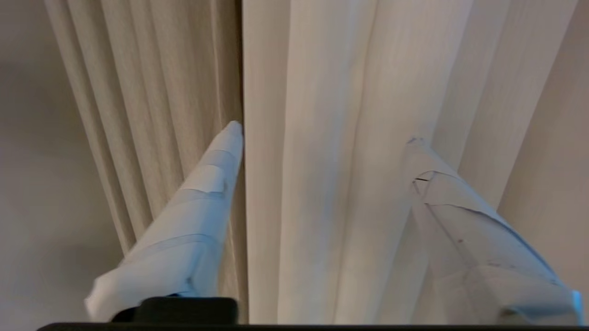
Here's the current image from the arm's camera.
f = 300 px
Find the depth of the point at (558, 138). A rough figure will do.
roughly 9 inches
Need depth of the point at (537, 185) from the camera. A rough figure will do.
roughly 10 inches
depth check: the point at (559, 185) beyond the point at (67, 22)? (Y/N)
N
